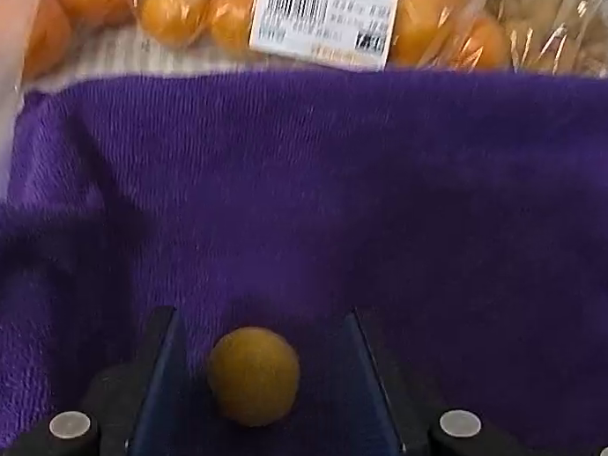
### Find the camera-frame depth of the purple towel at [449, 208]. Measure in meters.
I'd say 0.185 m.

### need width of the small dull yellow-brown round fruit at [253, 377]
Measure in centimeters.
Around 2.4 cm, I'd say.

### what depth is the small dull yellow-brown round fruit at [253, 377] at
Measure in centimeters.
About 12.7 cm.

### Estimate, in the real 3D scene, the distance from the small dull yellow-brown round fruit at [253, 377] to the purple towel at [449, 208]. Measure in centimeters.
About 9.8 cm apart.

